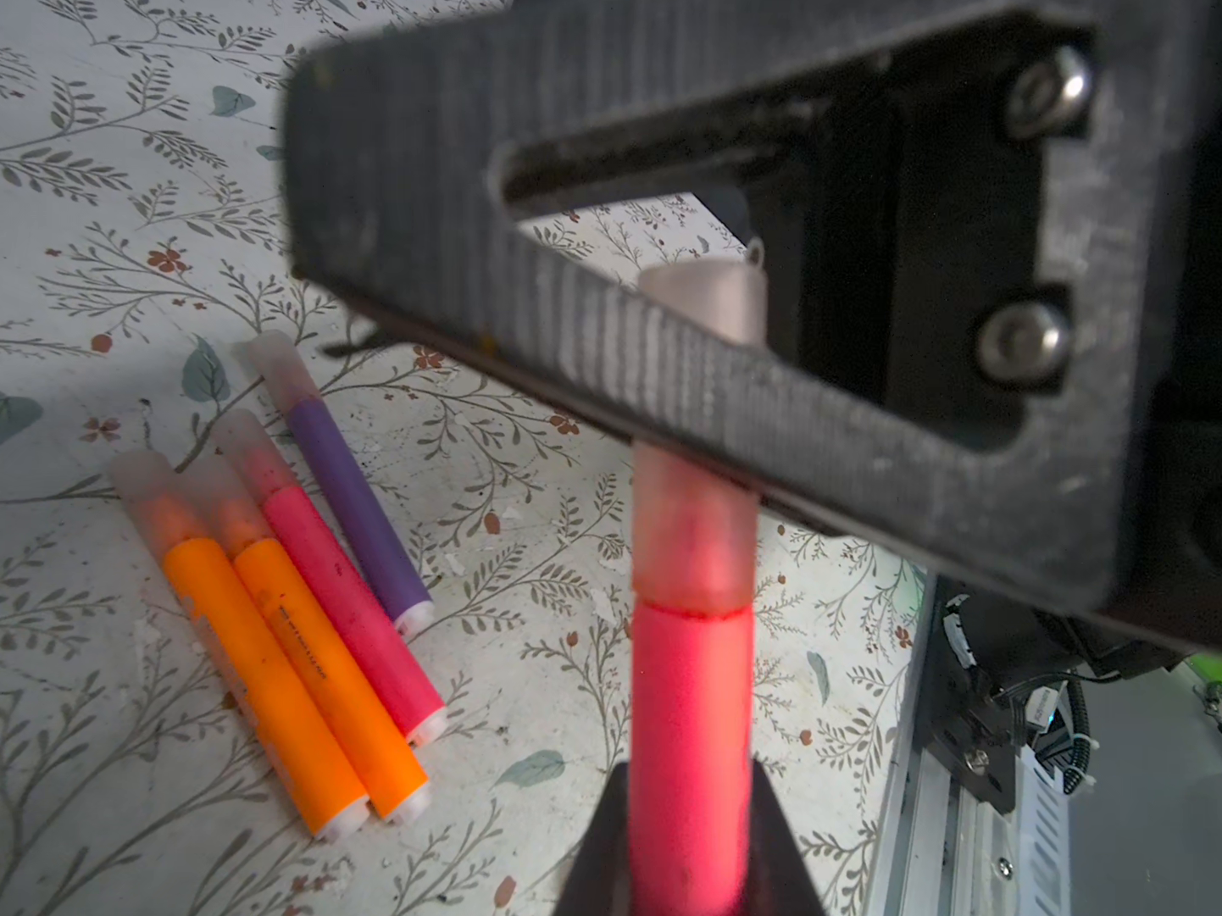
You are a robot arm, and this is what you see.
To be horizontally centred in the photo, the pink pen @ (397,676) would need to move right.
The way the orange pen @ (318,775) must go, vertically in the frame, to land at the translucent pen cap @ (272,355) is up.
